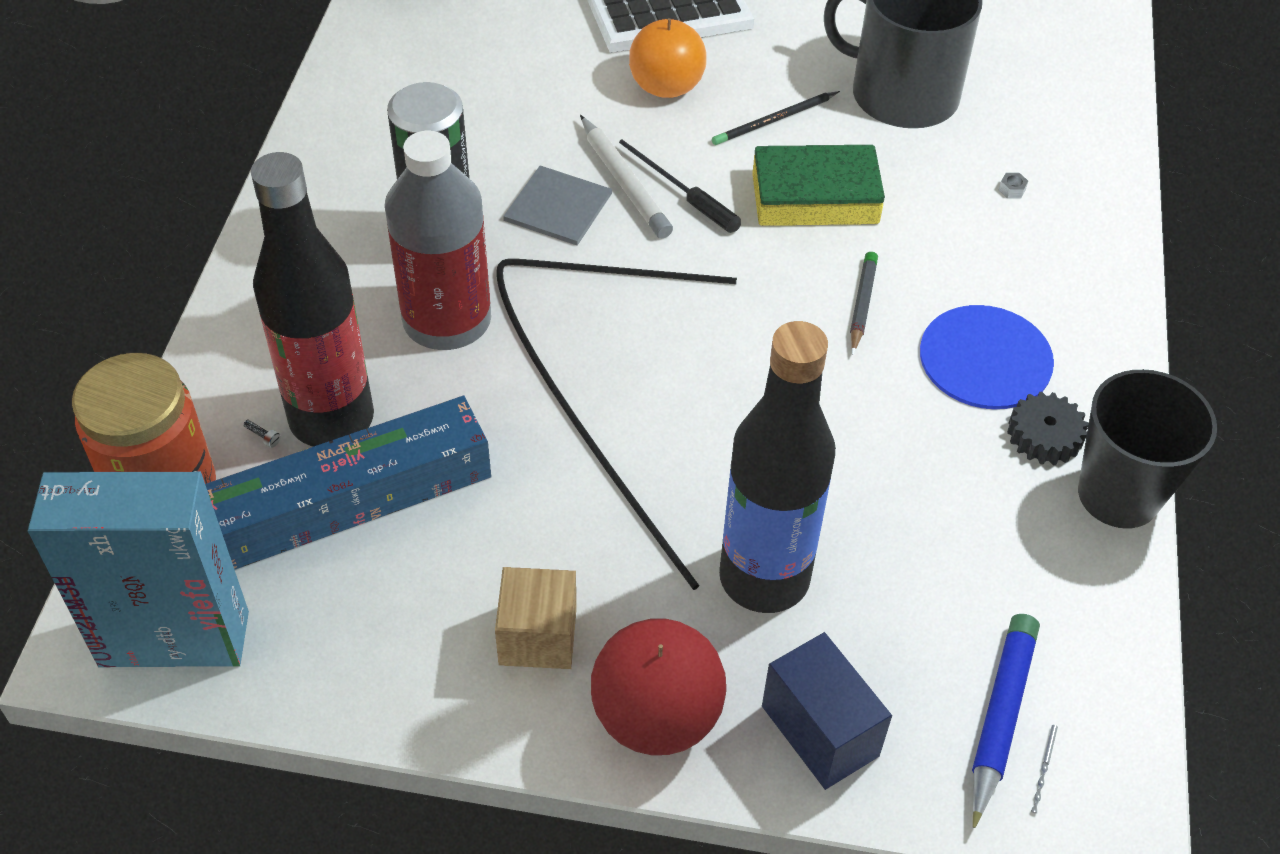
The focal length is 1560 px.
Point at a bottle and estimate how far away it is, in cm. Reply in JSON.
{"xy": [438, 247], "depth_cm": 105.2}
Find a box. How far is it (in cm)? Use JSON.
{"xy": [141, 567], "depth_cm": 88.2}
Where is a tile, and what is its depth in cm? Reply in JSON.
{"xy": [558, 205], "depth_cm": 122.2}
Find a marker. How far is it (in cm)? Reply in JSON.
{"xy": [1003, 710], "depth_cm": 94.5}
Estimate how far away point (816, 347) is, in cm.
83.8
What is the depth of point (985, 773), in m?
0.921
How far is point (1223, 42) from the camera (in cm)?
252.7
